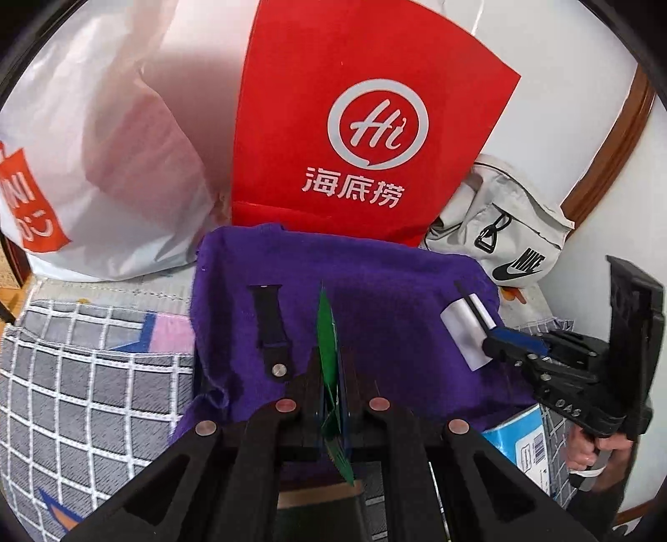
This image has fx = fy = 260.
The camera sees the white sponge block at <463, 333> at a depth of 25cm.
Measured point to point, the surface at <374, 456> and the purple towel at <375, 292> are 22cm apart.
The depth of the green sachet at <327, 346> is 11cm.
Going straight from the red paper bag at <362, 138> to the green sachet at <327, 346> covers 17cm.
From the look of it, the red paper bag at <362, 138> is 18cm from the camera.
The surface at <185, 271> lies at a distance from the grey Nike pouch at <508, 246> of about 40cm.
Between the surface at <224, 295> and the purple towel at <375, 292>, the one that lies farther from the camera is the purple towel at <375, 292>.
